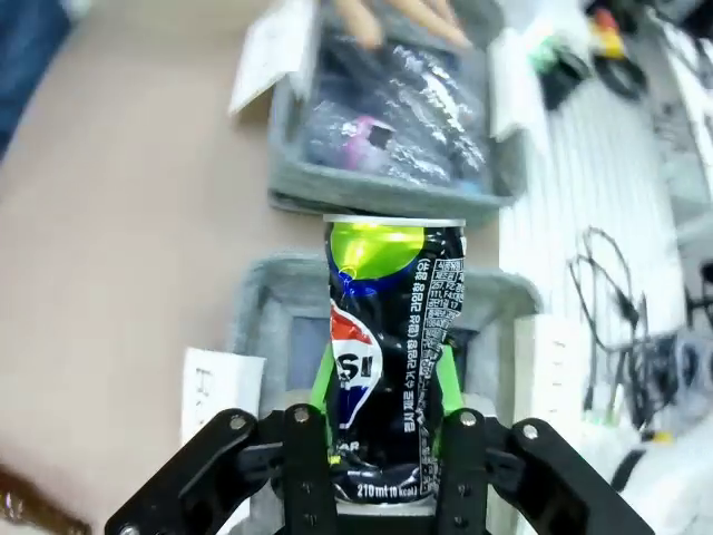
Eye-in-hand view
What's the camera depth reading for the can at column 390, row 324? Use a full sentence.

The can at column 390, row 324 is at a depth of 12.2cm.

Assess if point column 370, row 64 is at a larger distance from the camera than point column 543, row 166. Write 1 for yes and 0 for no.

0

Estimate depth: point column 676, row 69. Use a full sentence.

Judging by eye, point column 676, row 69 is 62.7cm from the camera.

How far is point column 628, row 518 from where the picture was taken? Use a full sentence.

The distance between the camera and point column 628, row 518 comes out to 6.5cm.

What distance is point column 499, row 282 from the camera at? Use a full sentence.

Point column 499, row 282 is at a depth of 28.5cm.

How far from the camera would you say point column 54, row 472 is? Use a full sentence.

The range from the camera to point column 54, row 472 is 28.7cm.

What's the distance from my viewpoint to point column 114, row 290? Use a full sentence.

From the viewpoint of this photo, point column 114, row 290 is 33.8cm away.

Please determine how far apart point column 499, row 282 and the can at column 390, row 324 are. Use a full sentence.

Measured in 3D, the distance from point column 499, row 282 to the can at column 390, row 324 is 18.9cm.

